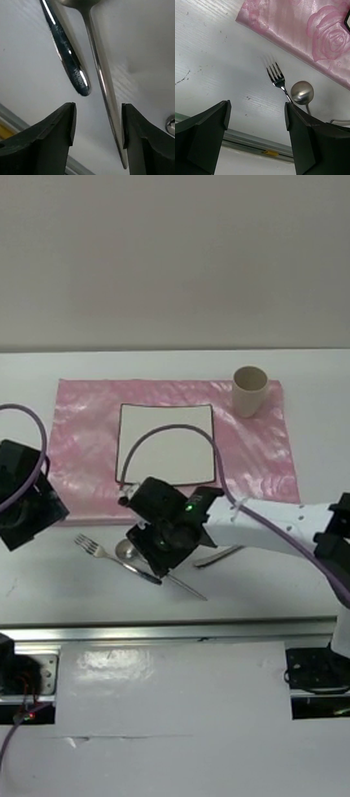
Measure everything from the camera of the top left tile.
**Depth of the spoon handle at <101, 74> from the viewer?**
~172 millimeters.

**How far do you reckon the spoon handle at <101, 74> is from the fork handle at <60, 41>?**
~40 millimeters.

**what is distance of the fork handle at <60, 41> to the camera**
~162 millimeters.

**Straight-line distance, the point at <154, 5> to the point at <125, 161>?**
~151 millimeters.

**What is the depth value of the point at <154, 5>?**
~139 millimeters.

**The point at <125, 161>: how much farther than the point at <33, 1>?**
~60 millimeters.

